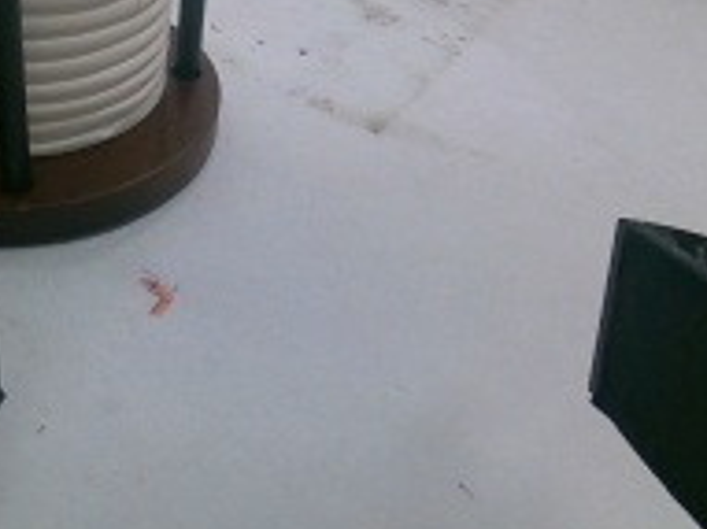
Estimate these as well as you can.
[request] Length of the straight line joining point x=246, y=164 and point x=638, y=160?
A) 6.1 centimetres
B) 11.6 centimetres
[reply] B
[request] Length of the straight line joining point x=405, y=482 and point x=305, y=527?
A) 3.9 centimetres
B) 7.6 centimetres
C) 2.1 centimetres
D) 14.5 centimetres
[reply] C
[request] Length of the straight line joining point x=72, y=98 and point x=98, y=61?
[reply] 1.0 centimetres
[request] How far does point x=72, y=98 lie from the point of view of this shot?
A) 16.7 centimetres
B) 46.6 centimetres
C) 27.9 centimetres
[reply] A
